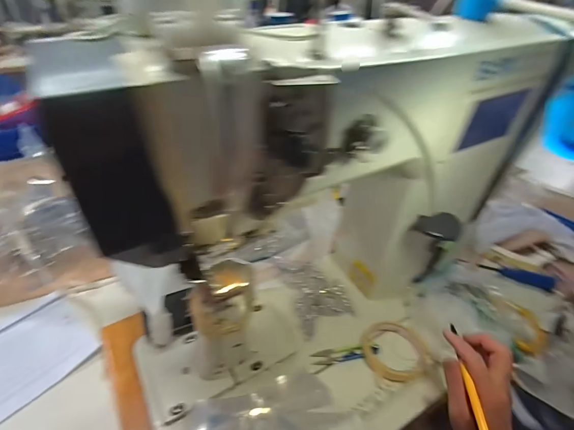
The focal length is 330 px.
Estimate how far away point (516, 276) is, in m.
0.604
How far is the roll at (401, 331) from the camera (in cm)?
49.8
